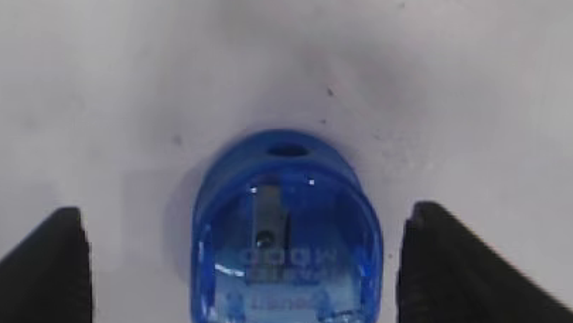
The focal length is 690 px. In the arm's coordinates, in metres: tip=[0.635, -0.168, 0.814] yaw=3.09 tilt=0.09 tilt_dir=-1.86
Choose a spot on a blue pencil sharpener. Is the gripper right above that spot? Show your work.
Blue pencil sharpener: at (285, 268)
Where the gripper would land: (241, 214)
Offset right in the image ≈ 0.008 m
Offset up in the image ≈ -0.011 m
Image right, in the arm's axes = (cos(yaw), sin(yaw)) = (cos(3.09), sin(3.09)) = (-0.999, 0.052)
Image up, in the arm's axes = (-sin(yaw), cos(yaw)) = (-0.052, -0.999)
Move = offset right · image right + offset up · image up = 0.008 · (-0.999, 0.052) + (-0.011) · (-0.052, -0.999) = (-0.007, 0.011) m
New position = tip + move = (0.635, -0.168) + (-0.007, 0.011) = (0.628, -0.157) m
Length of the move = √((-0.007)² + 0.011²) = 0.013 m
Lined up (within 0.02 m)? 0.013 < 0.02, so yes
